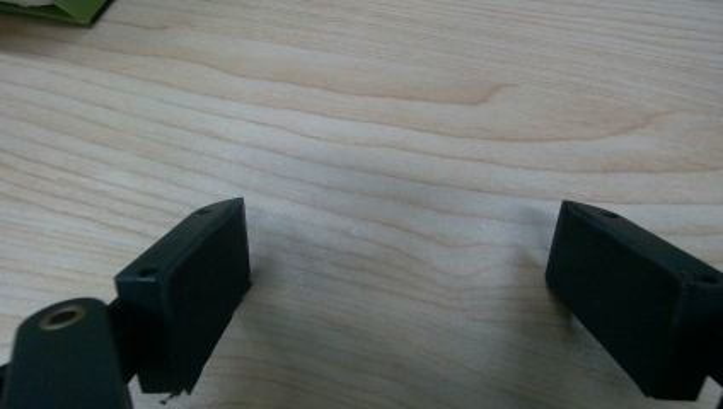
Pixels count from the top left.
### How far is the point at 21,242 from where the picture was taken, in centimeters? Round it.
11 centimetres

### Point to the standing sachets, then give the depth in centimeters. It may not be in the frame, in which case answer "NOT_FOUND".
NOT_FOUND

